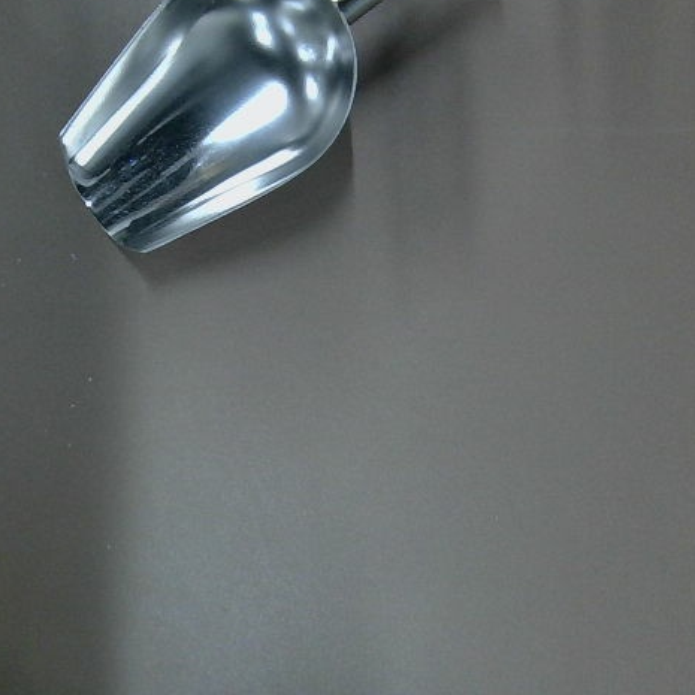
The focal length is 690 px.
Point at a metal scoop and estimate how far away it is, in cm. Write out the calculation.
Location: (226, 96)
Edges: (146, 21), (321, 156)
Apparent span = √((321 - 146)² + (156 - 21)²) = 221 px
Real span ≈ 10.1 cm
Distance = focal length × real span / apparent span = 690 × 10.1 / 221 = 31.5 cm
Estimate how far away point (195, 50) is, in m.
0.321
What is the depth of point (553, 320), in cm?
35.3
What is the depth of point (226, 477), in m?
0.359
